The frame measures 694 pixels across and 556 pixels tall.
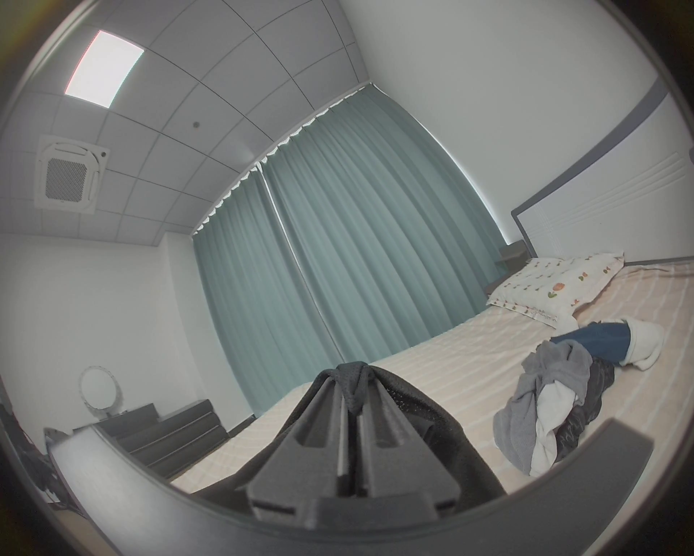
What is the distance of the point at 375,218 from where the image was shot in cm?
156.4

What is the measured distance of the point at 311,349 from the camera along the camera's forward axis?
1.759 metres

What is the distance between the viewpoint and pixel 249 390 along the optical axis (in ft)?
6.781

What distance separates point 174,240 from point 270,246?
177.7 cm

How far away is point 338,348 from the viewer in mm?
1673

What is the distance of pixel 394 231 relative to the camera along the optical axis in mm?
1515

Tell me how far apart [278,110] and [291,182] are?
831 millimetres

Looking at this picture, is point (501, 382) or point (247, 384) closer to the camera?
point (501, 382)

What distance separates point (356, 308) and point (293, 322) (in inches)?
26.89

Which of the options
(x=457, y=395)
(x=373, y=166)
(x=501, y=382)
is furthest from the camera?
(x=373, y=166)

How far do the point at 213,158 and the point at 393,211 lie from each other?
2.072m

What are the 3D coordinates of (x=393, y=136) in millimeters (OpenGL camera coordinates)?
(448, 1348, -1503)

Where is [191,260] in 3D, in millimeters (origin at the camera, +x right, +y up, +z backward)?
(-2338, 264, -2333)

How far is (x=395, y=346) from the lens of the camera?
4.956ft

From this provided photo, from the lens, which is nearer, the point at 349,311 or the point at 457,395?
the point at 457,395

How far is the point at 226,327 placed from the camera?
216.6 cm

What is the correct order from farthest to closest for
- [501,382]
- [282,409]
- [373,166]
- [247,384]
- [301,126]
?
[247,384]
[301,126]
[373,166]
[282,409]
[501,382]

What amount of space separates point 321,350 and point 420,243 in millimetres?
1302

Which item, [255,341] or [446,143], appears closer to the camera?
[446,143]

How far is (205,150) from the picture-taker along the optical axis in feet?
4.889

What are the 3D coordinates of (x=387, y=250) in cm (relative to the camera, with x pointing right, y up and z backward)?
(34.3, 23.2, -153.5)

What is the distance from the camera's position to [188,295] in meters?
2.085

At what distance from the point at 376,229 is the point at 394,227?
0.506 ft
